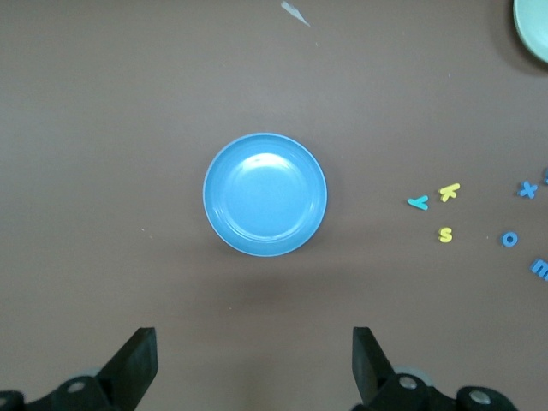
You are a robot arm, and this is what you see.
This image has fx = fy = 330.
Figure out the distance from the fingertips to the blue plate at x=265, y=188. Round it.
15 inches

